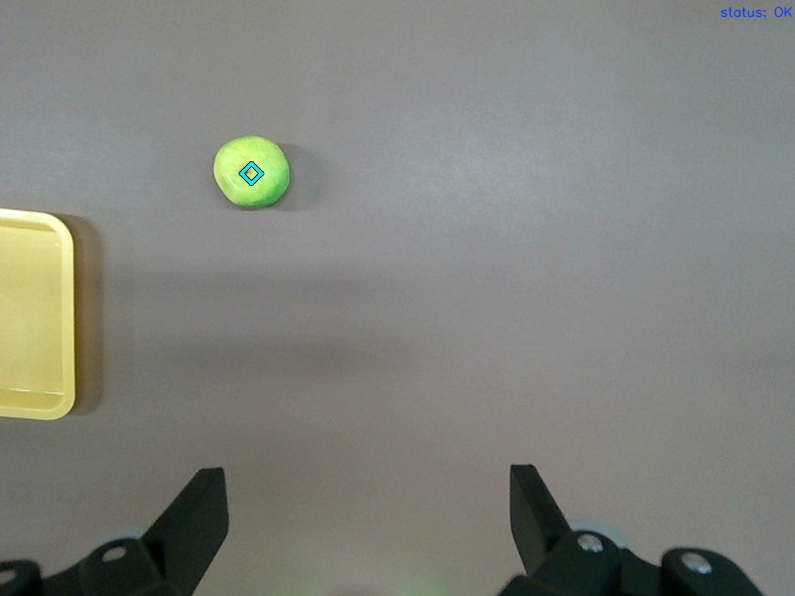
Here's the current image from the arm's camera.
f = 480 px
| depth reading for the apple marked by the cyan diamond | 20.9 inches |
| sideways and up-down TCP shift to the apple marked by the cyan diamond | 5.9 inches left / 6.2 inches up |
